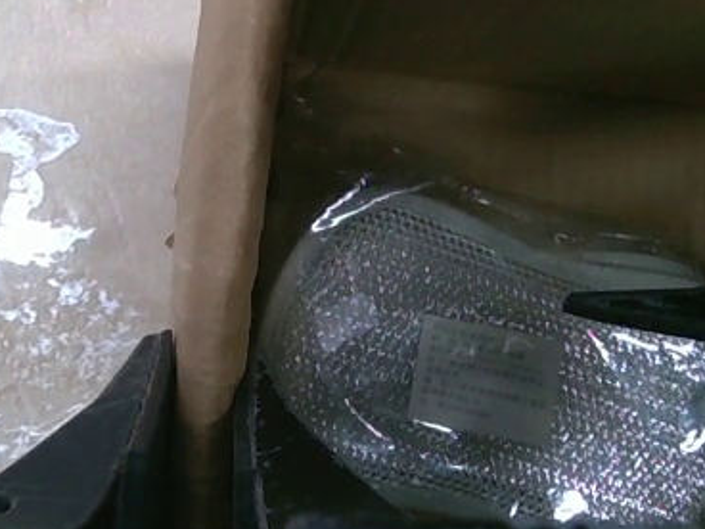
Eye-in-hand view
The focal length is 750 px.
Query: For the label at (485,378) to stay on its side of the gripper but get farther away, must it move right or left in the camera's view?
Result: right
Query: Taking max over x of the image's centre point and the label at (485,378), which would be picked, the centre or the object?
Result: the object
